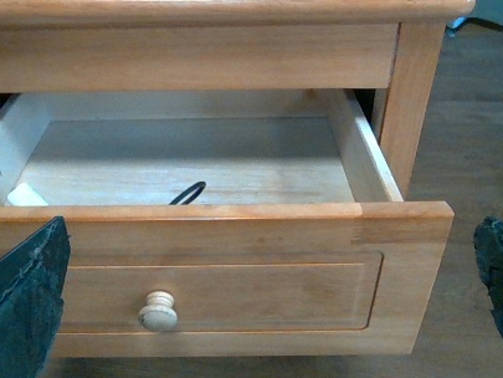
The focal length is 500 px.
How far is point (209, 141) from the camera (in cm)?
55.0
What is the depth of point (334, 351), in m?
0.36
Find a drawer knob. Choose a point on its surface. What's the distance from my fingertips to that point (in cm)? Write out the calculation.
Where the fingertips would meet: pixel (261, 229), depth ≈ 10.0 cm
Drawer knob: pixel (157, 316), depth ≈ 32.3 cm
Ahead = object depth - fingertip depth = 32.3 - 10.0 = 22.3 cm
Right of the fingertips ≈ -5.1 cm
Down from the fingertips ≈ 10.8 cm
Total distance = √(ahead² + right² + down²) = √(22.3² + (-5.1)² + 10.8²) = 25.3 cm
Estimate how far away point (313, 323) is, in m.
0.35
